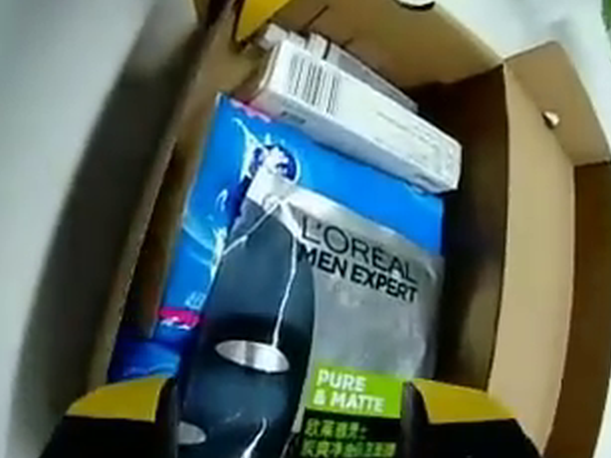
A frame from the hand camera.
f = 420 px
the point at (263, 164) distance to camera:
6.5 inches
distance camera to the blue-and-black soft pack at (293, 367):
5.9 inches
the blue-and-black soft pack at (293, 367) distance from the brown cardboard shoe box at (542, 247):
6.9 inches
